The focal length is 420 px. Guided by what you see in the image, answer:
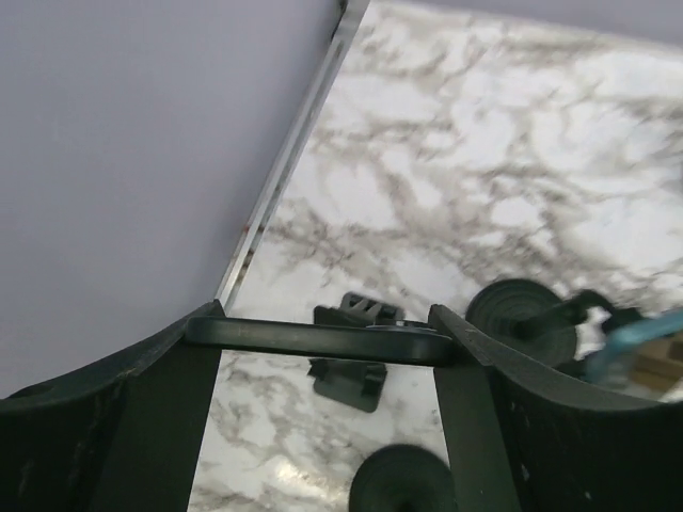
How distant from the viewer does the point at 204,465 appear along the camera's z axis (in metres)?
0.438

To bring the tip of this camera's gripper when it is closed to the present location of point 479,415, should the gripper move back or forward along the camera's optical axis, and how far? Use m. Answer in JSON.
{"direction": "back", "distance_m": 0.055}

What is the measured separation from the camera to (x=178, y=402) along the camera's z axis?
0.104m

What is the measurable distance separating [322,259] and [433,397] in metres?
0.191

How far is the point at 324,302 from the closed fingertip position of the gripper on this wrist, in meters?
0.320

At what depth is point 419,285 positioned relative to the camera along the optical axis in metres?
0.459

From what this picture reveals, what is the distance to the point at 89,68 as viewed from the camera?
28.0 centimetres

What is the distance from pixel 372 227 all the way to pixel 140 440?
16.23 inches

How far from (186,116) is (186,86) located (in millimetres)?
26

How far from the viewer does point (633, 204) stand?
17.78 inches

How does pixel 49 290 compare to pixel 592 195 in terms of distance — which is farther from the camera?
pixel 592 195

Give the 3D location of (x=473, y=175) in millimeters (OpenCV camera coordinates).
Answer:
(150, -100, 485)

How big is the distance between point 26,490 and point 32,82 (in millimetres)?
277

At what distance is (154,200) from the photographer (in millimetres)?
377

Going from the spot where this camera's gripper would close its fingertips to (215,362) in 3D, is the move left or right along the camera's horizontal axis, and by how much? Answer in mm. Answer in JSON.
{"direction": "left", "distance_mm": 35}

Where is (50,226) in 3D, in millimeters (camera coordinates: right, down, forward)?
(-206, -24, 290)

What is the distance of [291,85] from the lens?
548mm

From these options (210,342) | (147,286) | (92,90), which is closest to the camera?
(210,342)

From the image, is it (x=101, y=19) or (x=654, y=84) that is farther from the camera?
(x=654, y=84)

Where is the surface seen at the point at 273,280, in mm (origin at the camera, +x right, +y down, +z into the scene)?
(-81, 22, 482)

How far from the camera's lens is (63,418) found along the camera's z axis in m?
0.061

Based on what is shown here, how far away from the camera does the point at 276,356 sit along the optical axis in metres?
0.458

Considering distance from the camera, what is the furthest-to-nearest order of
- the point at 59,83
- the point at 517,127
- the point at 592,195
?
the point at 517,127
the point at 592,195
the point at 59,83

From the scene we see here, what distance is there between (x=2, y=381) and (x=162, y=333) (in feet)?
0.891

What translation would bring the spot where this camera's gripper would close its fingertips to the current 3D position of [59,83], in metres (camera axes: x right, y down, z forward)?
(-0.176, -0.132, 0.115)

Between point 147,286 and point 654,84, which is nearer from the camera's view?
point 147,286

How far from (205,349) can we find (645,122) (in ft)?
1.821
